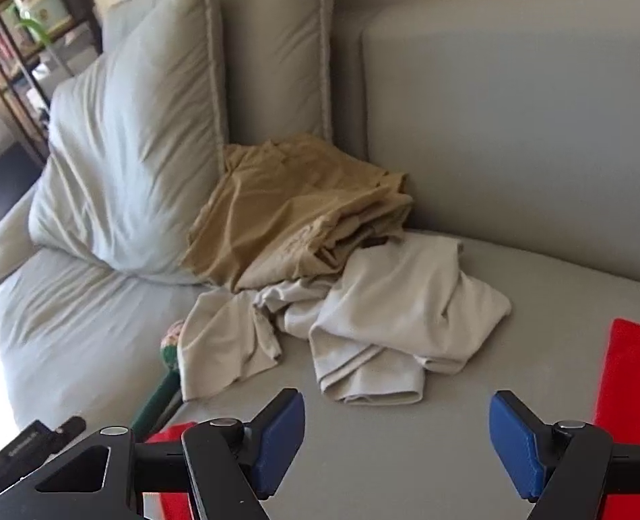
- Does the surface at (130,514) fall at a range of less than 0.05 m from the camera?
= No
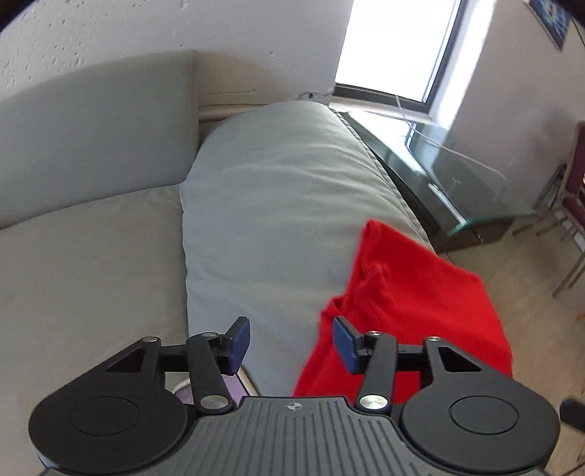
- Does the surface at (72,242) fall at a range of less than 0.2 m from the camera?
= No
